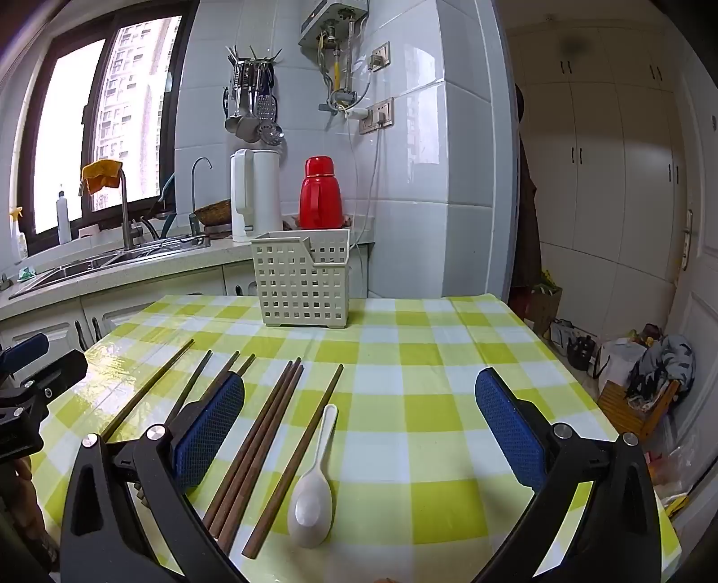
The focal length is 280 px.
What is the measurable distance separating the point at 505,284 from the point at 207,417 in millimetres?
766

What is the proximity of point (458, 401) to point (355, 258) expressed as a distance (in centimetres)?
63.5

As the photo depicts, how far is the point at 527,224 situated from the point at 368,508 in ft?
2.569

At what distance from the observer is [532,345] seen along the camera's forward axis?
1.204 ft

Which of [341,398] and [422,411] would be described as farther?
[341,398]

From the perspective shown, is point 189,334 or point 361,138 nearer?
point 189,334

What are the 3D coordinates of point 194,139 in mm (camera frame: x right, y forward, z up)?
(-712, 891, 675)

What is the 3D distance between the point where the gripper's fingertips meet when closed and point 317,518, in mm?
117

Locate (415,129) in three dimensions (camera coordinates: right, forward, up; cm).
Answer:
(13.5, 58.2, 41.0)

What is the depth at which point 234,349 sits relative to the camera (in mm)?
369

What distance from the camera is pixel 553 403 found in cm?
24.4

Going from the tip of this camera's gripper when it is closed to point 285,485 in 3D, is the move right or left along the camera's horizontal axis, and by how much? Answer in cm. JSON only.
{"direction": "left", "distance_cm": 6.1}

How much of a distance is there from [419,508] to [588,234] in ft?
7.327

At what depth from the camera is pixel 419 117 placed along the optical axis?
1.839 ft

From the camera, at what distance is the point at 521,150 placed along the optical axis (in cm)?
62.7

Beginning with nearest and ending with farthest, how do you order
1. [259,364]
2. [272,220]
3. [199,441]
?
[199,441] → [259,364] → [272,220]

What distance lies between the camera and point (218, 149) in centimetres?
95.9

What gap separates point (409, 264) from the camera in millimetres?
718

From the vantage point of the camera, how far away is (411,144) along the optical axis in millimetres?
607

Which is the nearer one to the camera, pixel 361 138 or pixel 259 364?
pixel 259 364

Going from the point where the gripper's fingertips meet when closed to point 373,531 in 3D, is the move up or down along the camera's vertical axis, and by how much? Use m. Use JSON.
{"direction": "down", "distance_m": 0.127}

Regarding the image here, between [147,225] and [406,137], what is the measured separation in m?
0.958

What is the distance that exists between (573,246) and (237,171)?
222.6 cm

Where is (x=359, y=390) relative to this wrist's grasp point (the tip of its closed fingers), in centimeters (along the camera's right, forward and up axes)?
(-0.3, 16.7, -6.8)

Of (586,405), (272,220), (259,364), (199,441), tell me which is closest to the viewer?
(199,441)

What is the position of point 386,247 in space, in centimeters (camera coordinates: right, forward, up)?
(7.5, 79.0, 14.3)

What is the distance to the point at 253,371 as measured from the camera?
324mm
